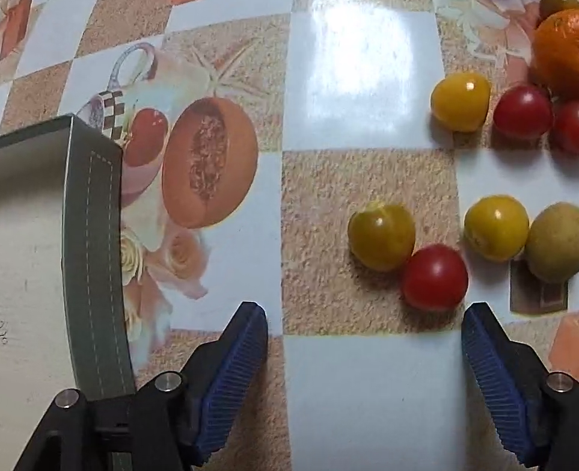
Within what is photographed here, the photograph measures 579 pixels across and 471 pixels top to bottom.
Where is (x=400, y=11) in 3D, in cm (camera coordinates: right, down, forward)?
(4.4, -9.7, 13.4)

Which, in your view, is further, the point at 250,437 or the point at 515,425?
the point at 250,437

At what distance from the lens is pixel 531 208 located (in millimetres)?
115

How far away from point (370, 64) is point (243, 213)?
0.076m

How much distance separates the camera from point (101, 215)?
0.130 m

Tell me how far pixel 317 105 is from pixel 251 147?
30 mm

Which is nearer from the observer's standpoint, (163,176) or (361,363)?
(361,363)

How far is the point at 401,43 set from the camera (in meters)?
0.132

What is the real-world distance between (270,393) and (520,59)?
168 millimetres

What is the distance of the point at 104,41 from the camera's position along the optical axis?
164 millimetres

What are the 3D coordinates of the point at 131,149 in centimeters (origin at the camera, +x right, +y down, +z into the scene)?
(-7.0, -3.5, 14.8)

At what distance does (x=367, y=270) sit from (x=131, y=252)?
0.305 feet

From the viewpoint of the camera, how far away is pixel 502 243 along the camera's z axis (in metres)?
0.100

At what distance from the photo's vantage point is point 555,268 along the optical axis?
96 millimetres

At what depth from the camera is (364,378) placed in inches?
4.69

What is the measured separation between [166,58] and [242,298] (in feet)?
0.368

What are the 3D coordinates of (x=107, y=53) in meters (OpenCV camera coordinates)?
(-0.100, -0.090, 0.161)

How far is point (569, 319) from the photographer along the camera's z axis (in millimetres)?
106

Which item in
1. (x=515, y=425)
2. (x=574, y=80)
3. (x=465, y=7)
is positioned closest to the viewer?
(x=515, y=425)

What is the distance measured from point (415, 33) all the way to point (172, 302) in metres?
0.145

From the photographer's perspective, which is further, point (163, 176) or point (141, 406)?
point (163, 176)

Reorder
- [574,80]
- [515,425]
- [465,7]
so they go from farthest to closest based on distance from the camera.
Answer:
[465,7]
[574,80]
[515,425]

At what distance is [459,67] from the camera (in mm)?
126
